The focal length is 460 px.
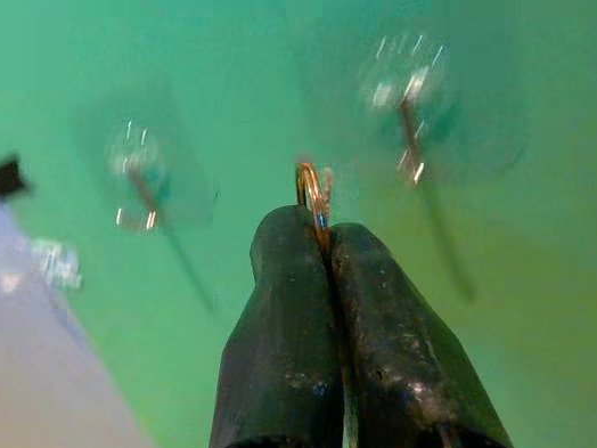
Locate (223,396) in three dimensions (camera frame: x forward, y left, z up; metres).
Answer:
(0.060, 0.010, -0.022)

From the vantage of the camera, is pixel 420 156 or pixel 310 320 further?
pixel 420 156

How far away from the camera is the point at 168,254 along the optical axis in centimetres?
20.5

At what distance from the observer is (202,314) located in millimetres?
216

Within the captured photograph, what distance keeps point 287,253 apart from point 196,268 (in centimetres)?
13.3

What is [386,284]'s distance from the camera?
70mm

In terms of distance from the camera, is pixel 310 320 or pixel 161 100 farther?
pixel 161 100

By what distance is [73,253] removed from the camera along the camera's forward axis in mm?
237

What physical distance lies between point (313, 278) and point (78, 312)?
9.57 inches

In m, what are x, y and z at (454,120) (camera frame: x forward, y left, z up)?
(0.144, -0.048, 0.032)

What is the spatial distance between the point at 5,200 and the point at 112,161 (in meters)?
0.093

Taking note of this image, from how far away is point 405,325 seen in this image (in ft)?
0.208

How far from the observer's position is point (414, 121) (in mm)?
149

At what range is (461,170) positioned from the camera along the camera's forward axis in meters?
0.149

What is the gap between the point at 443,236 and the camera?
16.0cm

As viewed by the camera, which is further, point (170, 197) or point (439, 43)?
point (170, 197)

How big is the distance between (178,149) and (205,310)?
0.259 ft
